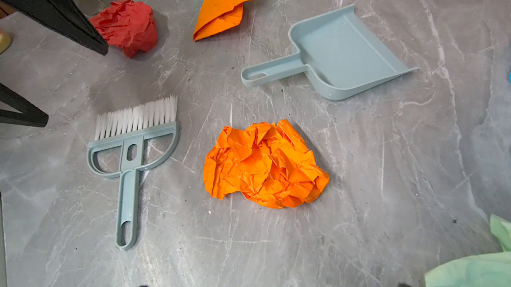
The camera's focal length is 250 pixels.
[request] Which side of centre would the pale grey dustpan appear on in a copy of this photo wrongly mirrored left-to-right twice, right or left?
A: right B: left
[reply] A
[request] Sharing only one half of the picture, right or left, which half would mostly show the pale grey dustpan?
A: left B: right
[reply] B
